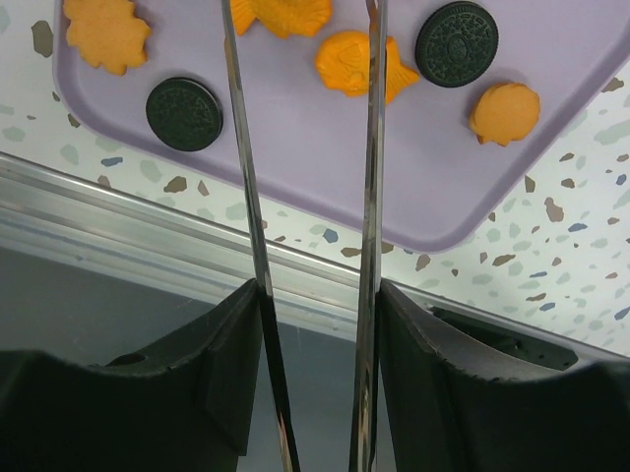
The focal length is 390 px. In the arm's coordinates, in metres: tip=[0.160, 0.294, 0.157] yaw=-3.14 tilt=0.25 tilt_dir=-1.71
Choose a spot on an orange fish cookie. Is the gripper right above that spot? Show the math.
Orange fish cookie: pixel (105, 31)
Where the gripper would land: (313, 142)
Offset right in the picture: about -0.113 m
Offset up in the picture: about 0.072 m
Picture right, in the arm's axes = (cos(yaw), sin(yaw)) = (cos(-3.14), sin(-3.14)) = (-1.000, -0.002)
Picture up, in the arm's axes = (-sin(yaw), cos(yaw)) = (0.002, -1.000)
Move = offset right * picture right + offset up * picture up = -0.113 * (-1.000, -0.002) + 0.072 * (0.002, -1.000) = (0.113, -0.072) m
Target = tip + move = (0.160, 0.294) + (0.113, -0.072) = (0.273, 0.222) m
Distance to move = sqrt(0.113^2 + (-0.072)^2) = 0.134 m
Lined up (within 0.02 m)? 0.134 >= 0.02, so no
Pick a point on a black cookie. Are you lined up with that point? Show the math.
Black cookie: pixel (458, 38)
Where the gripper would land: (313, 142)
Offset right in the picture: about 0.083 m
Offset up in the picture: about 0.068 m
Picture right, in the arm's axes = (cos(yaw), sin(yaw)) = (cos(-3.14), sin(-3.14)) = (-1.000, -0.002)
Picture up, in the arm's axes = (-sin(yaw), cos(yaw)) = (0.002, -1.000)
Move = offset right * picture right + offset up * picture up = 0.083 * (-1.000, -0.002) + 0.068 * (0.002, -1.000) = (-0.083, -0.068) m
Target = tip + move = (0.160, 0.294) + (-0.083, -0.068) = (0.077, 0.226) m
Distance to move = sqrt((-0.083)^2 + (-0.068)^2) = 0.107 m
Lined up (within 0.02 m)? 0.107 >= 0.02, so no
